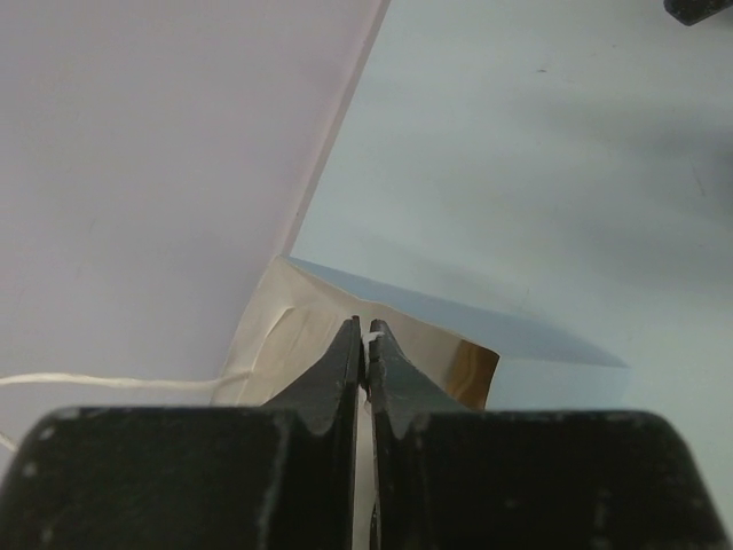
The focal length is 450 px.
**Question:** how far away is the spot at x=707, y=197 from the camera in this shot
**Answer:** Around 33.0 centimetres

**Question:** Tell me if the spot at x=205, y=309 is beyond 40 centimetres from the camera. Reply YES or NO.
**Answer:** YES

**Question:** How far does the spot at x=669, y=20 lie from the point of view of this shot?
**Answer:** Around 36.8 centimetres

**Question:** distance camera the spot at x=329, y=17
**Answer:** Around 55.0 centimetres

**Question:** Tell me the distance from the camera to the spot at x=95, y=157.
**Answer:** Around 42.3 centimetres

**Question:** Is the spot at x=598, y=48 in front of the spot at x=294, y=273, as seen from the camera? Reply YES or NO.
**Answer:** NO

